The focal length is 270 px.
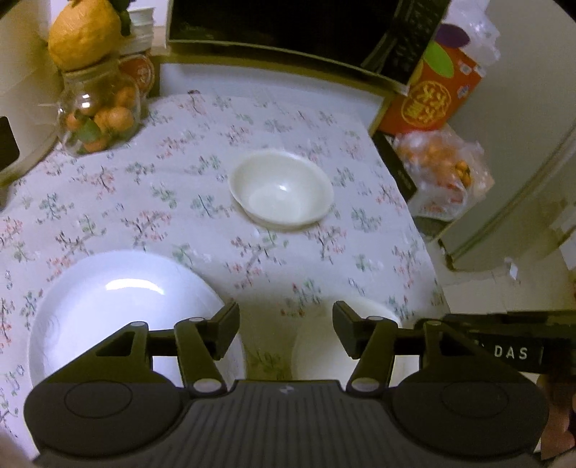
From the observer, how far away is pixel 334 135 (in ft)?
1.510

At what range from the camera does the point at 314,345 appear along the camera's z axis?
0.240m

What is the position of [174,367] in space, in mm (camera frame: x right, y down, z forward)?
(-86, 95, 179)

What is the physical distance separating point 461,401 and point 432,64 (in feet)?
2.059

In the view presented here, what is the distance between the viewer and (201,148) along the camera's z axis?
0.347 meters

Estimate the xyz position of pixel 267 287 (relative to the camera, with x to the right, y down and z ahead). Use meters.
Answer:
(-0.018, 0.043, 0.261)

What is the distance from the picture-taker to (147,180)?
0.953ft

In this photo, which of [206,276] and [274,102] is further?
[274,102]

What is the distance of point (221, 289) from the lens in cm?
24.6

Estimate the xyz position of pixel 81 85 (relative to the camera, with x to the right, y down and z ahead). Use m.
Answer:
(-0.259, -0.202, 0.218)

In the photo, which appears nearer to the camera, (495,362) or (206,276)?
(495,362)

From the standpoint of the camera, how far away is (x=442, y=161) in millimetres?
606

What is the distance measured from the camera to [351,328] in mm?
106

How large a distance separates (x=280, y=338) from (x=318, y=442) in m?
0.201

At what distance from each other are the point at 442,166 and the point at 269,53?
1.647ft

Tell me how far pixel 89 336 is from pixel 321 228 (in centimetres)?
27.2

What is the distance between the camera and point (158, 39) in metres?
0.355

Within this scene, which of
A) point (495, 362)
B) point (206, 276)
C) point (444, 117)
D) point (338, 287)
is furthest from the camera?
point (444, 117)

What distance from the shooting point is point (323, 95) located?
1.600 feet

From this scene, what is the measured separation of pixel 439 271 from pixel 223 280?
2.625ft

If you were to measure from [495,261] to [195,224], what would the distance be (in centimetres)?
112.1

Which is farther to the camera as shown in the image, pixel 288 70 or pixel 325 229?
pixel 288 70

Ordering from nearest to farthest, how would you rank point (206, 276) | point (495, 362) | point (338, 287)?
point (495, 362) → point (206, 276) → point (338, 287)
